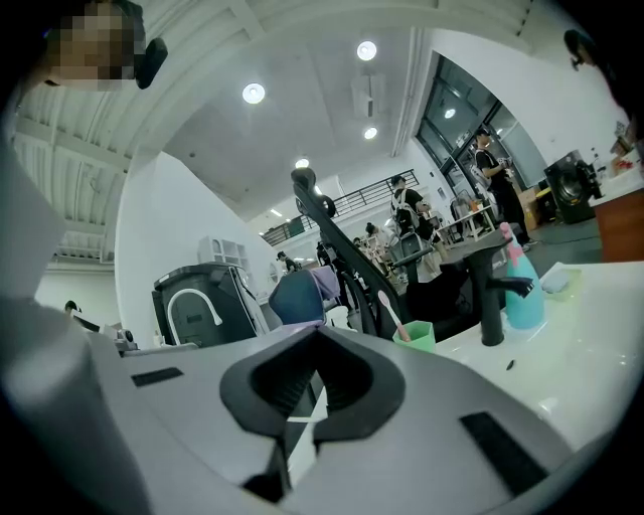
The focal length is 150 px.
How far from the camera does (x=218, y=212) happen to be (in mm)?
2813

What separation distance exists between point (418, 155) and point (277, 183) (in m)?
5.223

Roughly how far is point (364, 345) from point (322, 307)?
37.56 inches

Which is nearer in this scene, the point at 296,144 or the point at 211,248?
the point at 211,248

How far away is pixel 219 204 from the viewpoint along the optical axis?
9.674 feet

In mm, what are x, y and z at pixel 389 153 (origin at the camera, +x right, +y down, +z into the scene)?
(2772, -4003, 5122)

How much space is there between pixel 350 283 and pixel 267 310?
218.2 cm

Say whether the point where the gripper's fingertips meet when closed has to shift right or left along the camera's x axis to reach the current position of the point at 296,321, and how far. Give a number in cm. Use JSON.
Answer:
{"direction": "left", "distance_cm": 16.1}

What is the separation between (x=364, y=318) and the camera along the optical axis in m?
0.506

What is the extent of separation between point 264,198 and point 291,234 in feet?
5.947

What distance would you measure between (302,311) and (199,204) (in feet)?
9.310

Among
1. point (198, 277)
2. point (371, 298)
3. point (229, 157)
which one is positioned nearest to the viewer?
point (371, 298)

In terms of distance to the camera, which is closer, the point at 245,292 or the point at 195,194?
the point at 245,292

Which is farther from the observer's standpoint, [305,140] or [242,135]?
[305,140]

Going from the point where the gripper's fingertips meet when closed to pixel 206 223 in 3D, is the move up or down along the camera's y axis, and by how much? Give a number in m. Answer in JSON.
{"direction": "up", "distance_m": 0.589}

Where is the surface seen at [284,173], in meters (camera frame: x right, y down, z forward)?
(-1.315, -2.899, 5.058)

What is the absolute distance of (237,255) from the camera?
8.784 feet

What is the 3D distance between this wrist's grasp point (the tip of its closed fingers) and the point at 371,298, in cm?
45.0

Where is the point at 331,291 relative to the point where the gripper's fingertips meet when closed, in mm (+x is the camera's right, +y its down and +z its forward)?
(95, 250, 1082)

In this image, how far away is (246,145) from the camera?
140.25 inches

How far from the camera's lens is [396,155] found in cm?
492.7

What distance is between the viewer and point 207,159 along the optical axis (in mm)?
3374

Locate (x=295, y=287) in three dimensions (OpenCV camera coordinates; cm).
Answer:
(-18.2, 24.4, 106.8)

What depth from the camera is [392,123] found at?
12.565ft

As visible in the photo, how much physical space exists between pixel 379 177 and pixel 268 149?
4.002m

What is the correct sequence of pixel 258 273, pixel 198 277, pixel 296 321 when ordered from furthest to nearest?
1. pixel 258 273
2. pixel 296 321
3. pixel 198 277

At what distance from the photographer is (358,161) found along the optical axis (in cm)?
536.7
